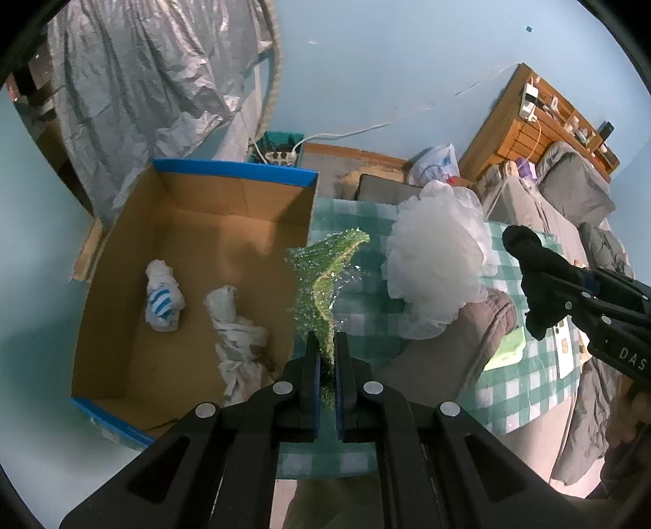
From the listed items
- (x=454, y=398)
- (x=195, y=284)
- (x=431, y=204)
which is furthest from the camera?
(x=195, y=284)

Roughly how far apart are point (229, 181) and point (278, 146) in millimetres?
1128

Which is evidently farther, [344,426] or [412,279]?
[412,279]

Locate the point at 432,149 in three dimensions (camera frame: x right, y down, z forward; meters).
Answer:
(0.590, -0.679, 1.145)

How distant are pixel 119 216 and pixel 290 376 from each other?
10.72 inches

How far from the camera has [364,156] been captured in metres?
1.346

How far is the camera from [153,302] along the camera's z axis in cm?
23.9

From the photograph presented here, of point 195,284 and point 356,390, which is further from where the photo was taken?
point 195,284

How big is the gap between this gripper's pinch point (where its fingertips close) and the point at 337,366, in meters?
0.039

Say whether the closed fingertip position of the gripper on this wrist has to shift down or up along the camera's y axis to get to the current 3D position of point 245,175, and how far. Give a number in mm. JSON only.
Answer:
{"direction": "up", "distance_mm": 148}

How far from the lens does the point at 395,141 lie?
1217 millimetres

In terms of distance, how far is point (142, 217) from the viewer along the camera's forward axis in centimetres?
25.2

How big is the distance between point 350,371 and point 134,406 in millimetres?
328

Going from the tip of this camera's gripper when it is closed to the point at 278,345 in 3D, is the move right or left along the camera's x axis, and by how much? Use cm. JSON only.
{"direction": "left", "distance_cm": 5.3}

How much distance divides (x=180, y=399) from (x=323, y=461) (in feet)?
0.623

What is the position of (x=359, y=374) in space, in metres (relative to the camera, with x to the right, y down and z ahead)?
(0.013, 0.038, 0.089)

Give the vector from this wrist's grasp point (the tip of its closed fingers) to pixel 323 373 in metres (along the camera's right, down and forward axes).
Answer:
(0.000, 0.008, -0.030)

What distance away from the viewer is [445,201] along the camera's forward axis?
23.5cm

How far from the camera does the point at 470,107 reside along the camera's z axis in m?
0.900

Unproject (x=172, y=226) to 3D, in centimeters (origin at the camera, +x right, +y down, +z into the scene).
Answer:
(-23.3, -7.3, 32.8)

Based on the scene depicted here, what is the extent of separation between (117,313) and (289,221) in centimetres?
26.5

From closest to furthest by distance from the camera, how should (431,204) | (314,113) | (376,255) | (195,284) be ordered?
(431,204), (195,284), (376,255), (314,113)

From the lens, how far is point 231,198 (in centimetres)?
30.6

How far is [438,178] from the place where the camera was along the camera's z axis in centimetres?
110.9

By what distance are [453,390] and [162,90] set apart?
63.6 centimetres

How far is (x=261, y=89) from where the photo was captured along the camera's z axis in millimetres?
966
